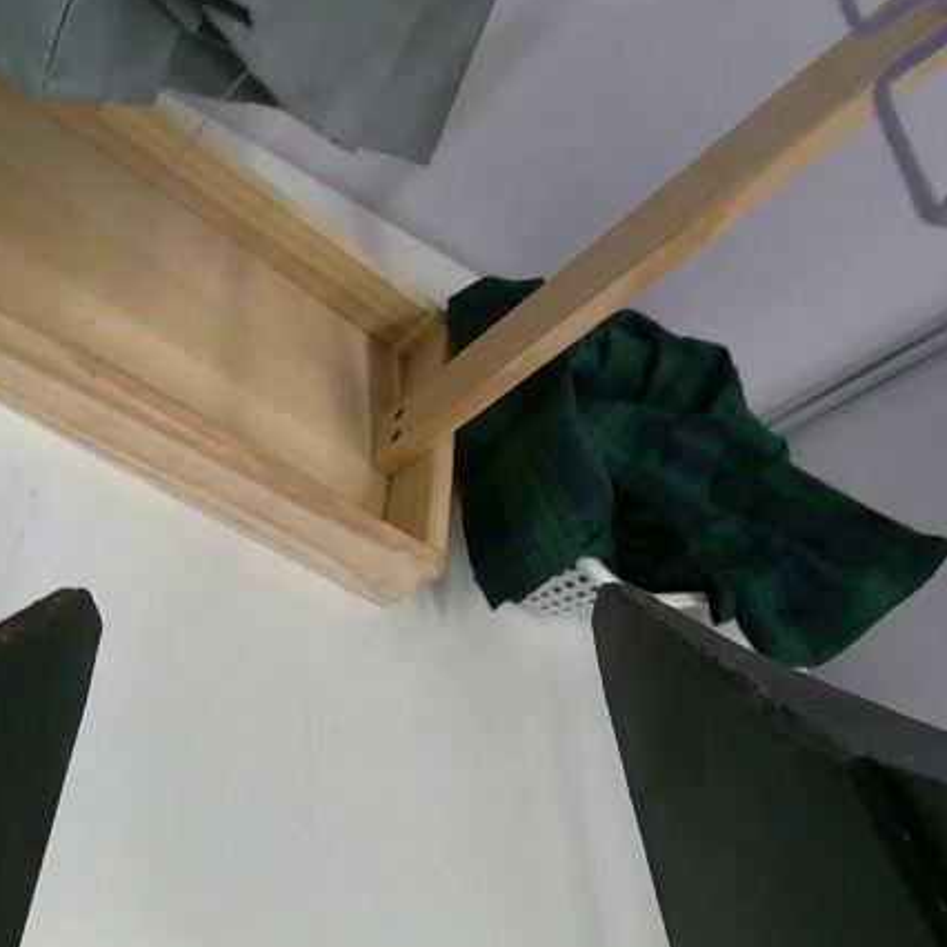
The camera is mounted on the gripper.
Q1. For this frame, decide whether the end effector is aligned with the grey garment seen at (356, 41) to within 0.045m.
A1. yes

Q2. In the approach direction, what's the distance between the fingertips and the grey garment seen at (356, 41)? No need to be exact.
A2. around 11in

